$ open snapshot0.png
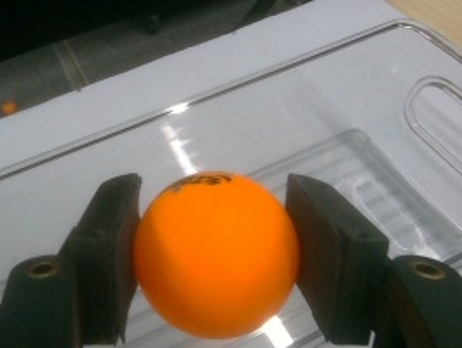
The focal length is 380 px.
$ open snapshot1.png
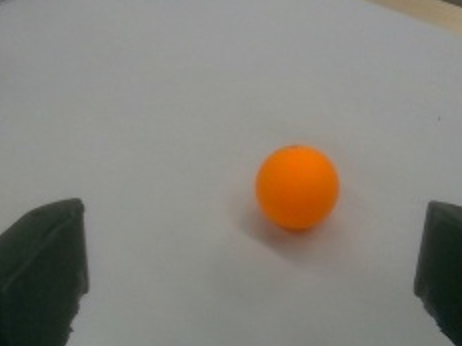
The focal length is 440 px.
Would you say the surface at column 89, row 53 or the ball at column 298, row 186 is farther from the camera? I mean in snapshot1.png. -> The surface at column 89, row 53.
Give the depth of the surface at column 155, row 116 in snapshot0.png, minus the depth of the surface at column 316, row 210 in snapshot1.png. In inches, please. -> -2.2 inches.
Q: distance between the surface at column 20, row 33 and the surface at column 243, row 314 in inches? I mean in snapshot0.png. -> 44.5 inches.
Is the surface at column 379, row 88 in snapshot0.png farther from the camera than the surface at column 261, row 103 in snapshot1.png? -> No.
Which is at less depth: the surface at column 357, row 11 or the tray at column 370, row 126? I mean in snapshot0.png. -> The tray at column 370, row 126.
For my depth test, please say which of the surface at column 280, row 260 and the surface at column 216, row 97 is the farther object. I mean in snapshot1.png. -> The surface at column 216, row 97.
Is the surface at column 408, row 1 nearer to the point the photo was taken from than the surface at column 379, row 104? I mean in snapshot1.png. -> No.
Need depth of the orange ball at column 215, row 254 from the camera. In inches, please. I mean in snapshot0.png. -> 2.9 inches.
